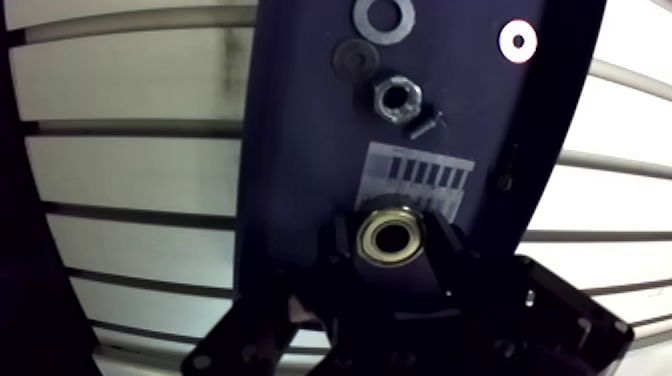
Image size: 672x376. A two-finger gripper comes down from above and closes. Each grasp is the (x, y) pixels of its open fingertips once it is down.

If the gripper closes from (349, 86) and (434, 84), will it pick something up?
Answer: Yes

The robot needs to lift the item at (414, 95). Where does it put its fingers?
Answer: [[350, 120], [435, 67]]

